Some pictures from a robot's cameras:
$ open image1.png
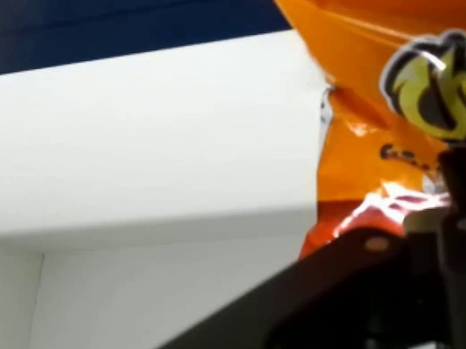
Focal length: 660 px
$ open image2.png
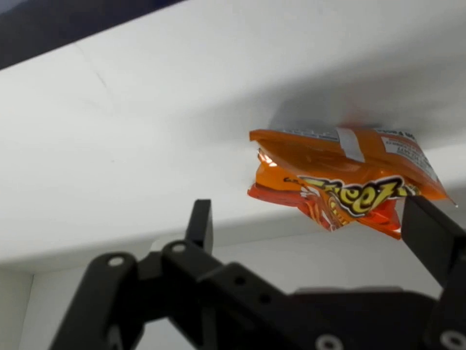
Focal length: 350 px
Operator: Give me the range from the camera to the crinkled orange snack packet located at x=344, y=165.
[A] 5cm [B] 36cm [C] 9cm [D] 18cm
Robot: D
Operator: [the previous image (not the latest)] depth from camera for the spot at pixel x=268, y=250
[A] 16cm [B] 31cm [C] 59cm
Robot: C
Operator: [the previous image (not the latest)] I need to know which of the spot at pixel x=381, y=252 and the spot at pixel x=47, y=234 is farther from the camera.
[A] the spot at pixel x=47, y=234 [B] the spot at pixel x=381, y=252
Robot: A
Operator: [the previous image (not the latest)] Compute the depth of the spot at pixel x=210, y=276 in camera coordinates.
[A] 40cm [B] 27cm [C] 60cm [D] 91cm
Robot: C
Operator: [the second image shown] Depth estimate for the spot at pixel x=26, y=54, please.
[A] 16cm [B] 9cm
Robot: A
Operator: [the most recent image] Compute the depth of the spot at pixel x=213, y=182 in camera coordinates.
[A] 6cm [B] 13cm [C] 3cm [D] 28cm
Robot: D
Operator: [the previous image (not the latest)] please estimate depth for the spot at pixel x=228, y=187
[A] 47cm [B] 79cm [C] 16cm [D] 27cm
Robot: A
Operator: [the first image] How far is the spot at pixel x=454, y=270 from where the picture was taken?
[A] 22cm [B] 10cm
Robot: B
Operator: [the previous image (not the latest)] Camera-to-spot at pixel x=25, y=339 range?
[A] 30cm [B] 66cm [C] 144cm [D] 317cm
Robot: B
